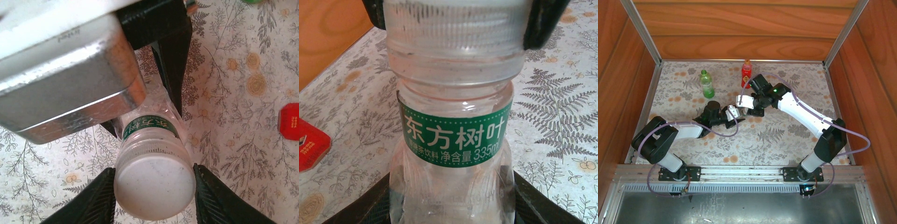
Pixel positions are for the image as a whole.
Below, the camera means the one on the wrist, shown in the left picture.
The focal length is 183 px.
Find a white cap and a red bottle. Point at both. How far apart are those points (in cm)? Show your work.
White cap: pixel (155, 184), depth ≈ 7.9 cm
Red bottle: pixel (289, 121), depth ≈ 28.5 cm
Difference in the image plane ≈ 21.9 cm
Depth difference = 28.5 − 7.9 = 20.6 cm
Straight-line distance = √(difference in the image plane² + depth difference²) = √(21.9² + 20.6²) = 30.1 cm
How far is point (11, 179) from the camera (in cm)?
23.7
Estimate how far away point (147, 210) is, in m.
0.084
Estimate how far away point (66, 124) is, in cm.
4.9
